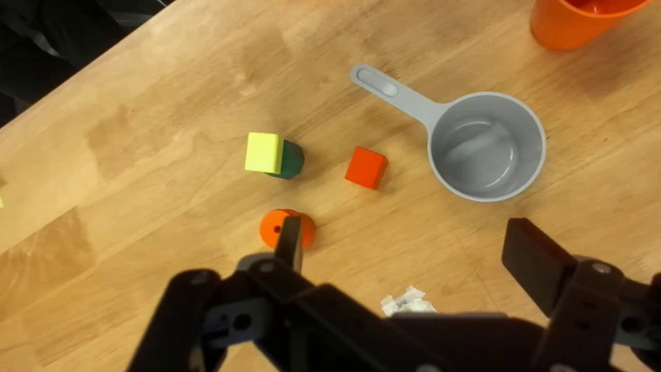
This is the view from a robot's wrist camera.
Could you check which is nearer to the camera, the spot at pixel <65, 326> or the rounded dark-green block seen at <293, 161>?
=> the rounded dark-green block seen at <293, 161>
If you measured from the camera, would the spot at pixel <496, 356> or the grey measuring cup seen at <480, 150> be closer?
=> the spot at pixel <496, 356>
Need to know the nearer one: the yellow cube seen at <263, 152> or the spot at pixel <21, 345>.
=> the yellow cube seen at <263, 152>
